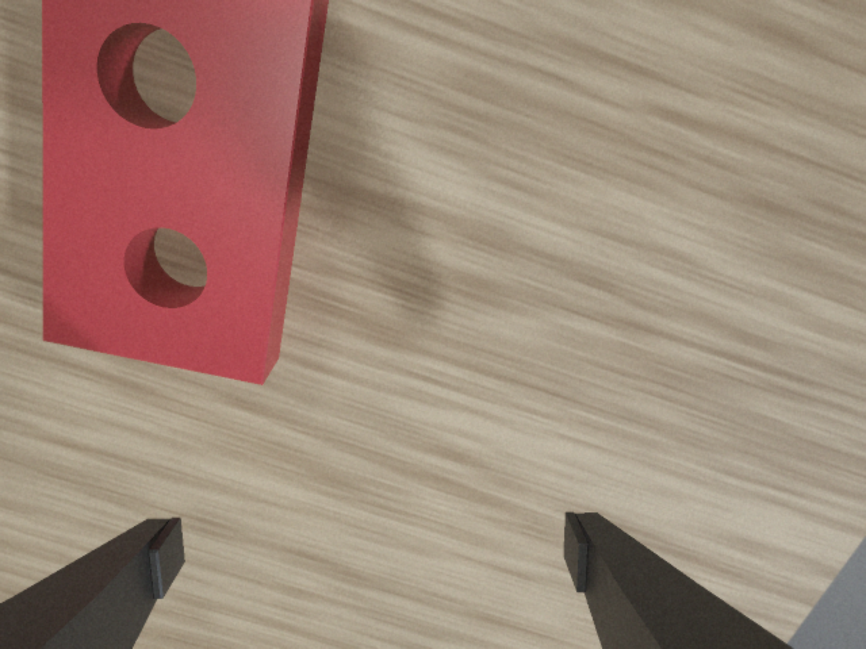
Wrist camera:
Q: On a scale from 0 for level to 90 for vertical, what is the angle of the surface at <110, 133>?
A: 0°
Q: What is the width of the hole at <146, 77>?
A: 1.0 inches
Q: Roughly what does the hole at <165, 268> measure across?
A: 0.9 inches
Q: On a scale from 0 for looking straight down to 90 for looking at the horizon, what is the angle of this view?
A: 21°
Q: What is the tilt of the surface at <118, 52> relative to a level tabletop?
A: 90°
